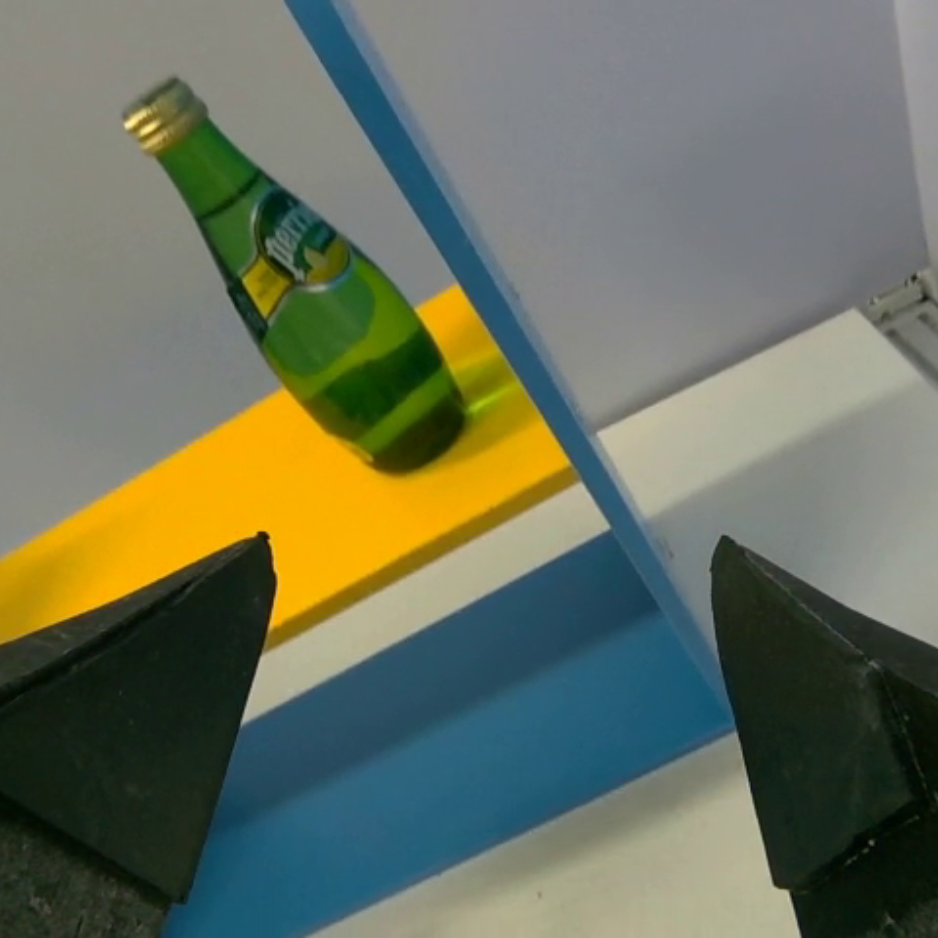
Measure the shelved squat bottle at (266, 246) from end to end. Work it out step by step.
Real size ~ 18.6 cm
Endpoints: (144, 96), (437, 455)
Size in the image = sqrt((437 - 144)**2 + (455 - 96)**2) = 463 px
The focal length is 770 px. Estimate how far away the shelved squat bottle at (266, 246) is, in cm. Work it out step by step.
Depth = focal length * real size / size in the image = 770 * 18.6 / 463 = 30.9 cm
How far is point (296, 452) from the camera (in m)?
0.436
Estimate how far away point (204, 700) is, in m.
0.119
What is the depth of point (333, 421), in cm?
35.1
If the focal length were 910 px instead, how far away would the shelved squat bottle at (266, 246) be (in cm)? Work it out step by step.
Depth = focal length * real size / size in the image = 910 * 18.6 / 463 = 36.6 cm
